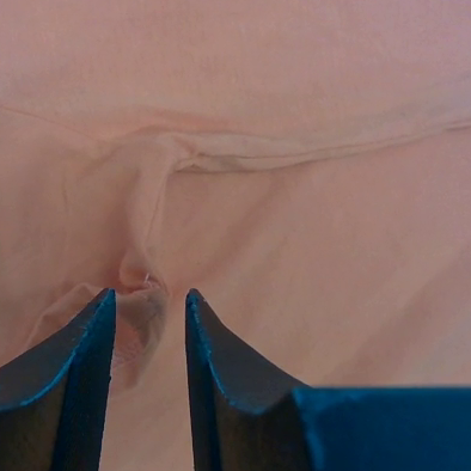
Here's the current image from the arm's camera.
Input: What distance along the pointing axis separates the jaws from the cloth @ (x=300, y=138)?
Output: The cloth @ (x=300, y=138) is 8.7 cm ahead.
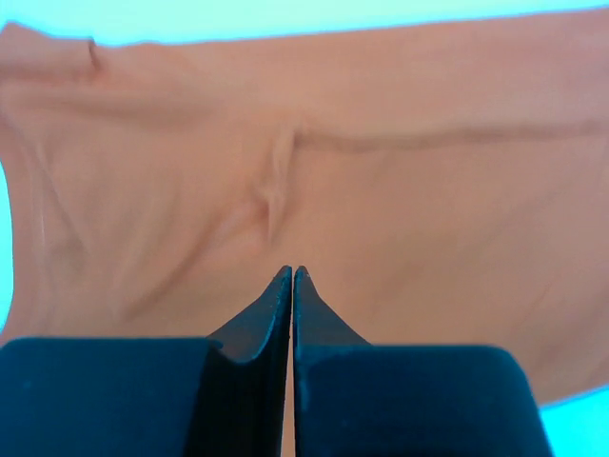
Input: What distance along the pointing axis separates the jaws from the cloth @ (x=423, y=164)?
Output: The cloth @ (x=423, y=164) is 15.7 cm ahead.
